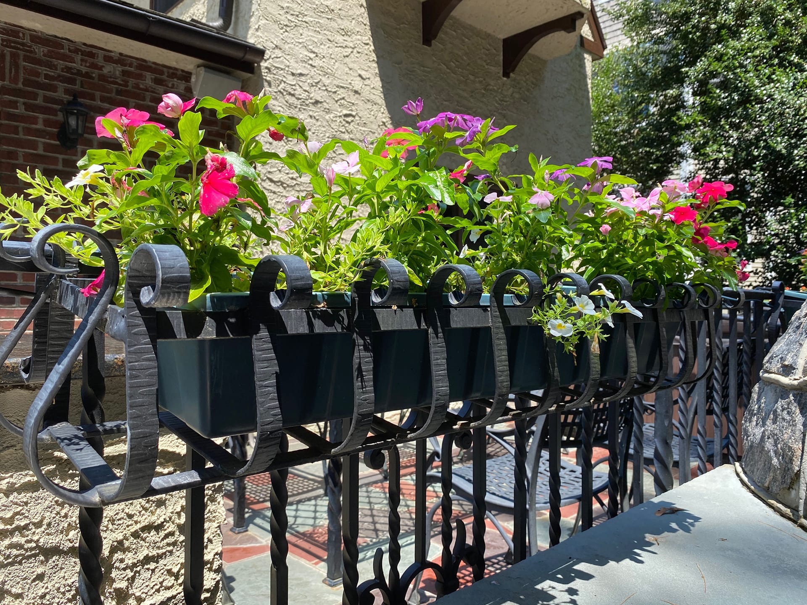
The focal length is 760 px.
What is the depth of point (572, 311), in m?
1.595
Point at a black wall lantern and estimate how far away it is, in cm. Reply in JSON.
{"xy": [72, 122], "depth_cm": 399.2}
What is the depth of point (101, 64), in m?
4.201
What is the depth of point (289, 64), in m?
4.611
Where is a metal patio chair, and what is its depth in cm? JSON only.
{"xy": [539, 469], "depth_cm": 325.1}
